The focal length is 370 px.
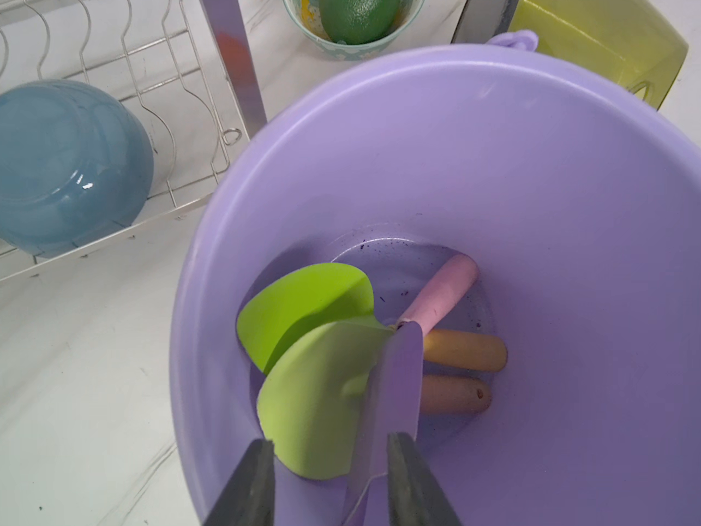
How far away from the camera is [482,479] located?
0.719 ft

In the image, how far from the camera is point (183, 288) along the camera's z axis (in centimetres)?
11.8

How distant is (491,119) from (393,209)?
0.291ft

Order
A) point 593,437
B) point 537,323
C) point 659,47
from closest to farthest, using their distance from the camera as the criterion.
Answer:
point 593,437 → point 537,323 → point 659,47

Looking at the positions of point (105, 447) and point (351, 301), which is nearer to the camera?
point (351, 301)

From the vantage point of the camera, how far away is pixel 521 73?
14.0cm

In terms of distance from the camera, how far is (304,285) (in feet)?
0.557

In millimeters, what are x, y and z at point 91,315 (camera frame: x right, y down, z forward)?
(-203, 38, 272)

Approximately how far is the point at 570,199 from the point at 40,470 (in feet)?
1.227

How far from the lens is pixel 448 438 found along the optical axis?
0.262 meters

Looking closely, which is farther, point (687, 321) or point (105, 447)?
point (105, 447)

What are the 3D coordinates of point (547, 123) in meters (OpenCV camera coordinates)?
(0.078, -0.053, 0.154)

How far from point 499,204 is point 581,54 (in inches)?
4.81

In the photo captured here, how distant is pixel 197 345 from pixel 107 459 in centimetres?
22.0

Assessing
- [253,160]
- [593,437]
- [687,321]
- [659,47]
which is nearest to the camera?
[253,160]

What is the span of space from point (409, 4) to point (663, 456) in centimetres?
29.8

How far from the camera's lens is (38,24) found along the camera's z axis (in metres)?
0.292

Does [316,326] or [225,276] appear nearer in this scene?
[225,276]

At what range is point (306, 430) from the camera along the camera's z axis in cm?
17.4

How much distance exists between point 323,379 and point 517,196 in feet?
0.425

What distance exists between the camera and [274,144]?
0.131 meters

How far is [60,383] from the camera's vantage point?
263 mm

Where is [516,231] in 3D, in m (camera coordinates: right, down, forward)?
(0.091, -0.017, 0.214)
